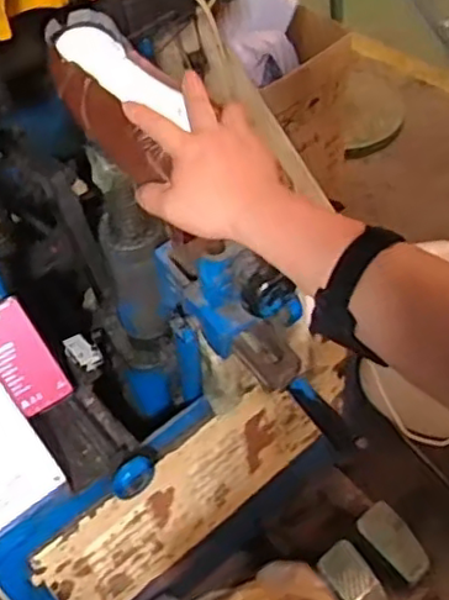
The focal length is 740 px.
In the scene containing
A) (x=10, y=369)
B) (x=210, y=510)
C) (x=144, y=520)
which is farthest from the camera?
(x=210, y=510)

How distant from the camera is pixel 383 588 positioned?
4.538 ft

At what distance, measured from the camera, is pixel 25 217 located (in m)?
1.29

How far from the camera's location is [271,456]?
126.4 centimetres

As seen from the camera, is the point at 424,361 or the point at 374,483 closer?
the point at 424,361

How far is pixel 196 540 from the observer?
123.2cm

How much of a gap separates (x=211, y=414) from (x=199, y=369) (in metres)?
0.07

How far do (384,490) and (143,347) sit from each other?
76.6 centimetres

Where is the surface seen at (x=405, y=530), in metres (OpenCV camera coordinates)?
(0.335, 0.421, 1.389)

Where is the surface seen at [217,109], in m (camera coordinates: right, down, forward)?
(-0.006, -0.165, 0.632)

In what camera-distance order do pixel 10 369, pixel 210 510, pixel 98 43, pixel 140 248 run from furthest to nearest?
1. pixel 210 510
2. pixel 10 369
3. pixel 140 248
4. pixel 98 43

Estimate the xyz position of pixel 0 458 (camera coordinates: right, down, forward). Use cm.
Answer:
(-26.0, 18.3, 89.5)

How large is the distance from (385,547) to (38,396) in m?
0.76

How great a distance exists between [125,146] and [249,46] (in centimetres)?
90.7

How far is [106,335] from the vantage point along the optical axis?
3.595 ft

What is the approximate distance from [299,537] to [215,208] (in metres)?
1.15

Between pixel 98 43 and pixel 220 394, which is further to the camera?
pixel 220 394

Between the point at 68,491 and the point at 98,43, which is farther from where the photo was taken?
the point at 68,491

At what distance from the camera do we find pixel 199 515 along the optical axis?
3.916ft

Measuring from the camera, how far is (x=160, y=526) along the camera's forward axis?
1.13 meters

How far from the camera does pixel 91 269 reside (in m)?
1.05

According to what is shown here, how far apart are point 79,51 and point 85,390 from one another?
1.665ft

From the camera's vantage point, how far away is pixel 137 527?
1.08 meters
